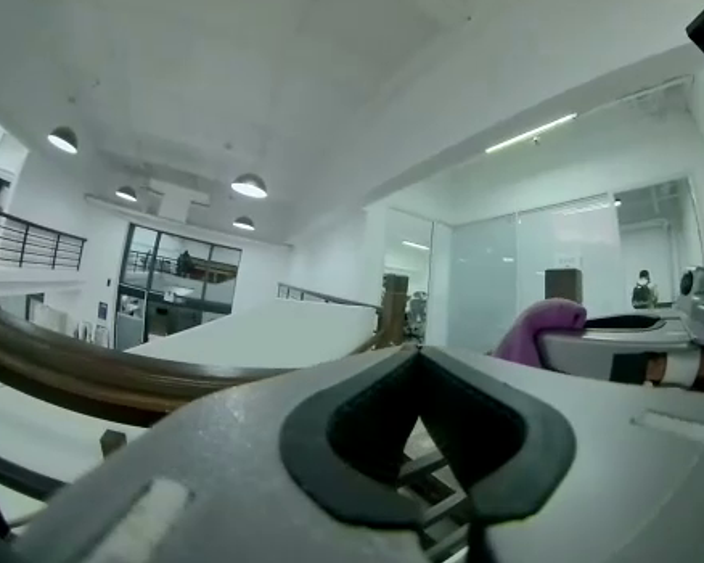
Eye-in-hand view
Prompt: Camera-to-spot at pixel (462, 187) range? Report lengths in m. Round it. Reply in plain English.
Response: The depth is 3.6m.

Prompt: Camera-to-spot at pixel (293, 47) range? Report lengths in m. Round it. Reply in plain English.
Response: The depth is 2.0m.

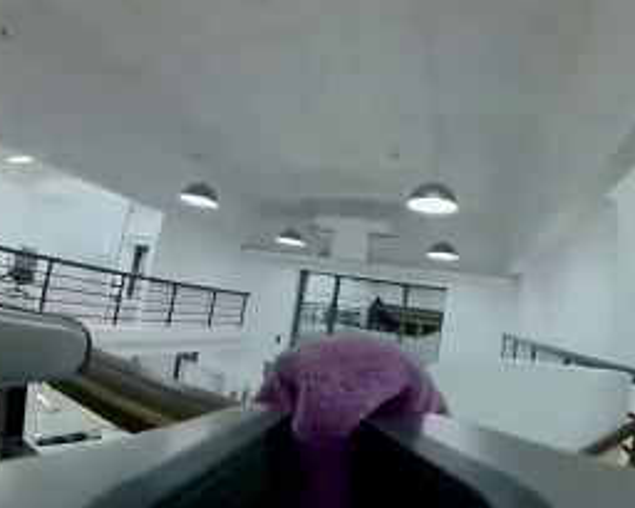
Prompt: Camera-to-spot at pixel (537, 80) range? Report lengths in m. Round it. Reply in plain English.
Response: The depth is 3.1m.

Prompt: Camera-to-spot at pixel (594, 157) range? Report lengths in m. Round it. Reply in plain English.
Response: The depth is 2.0m.

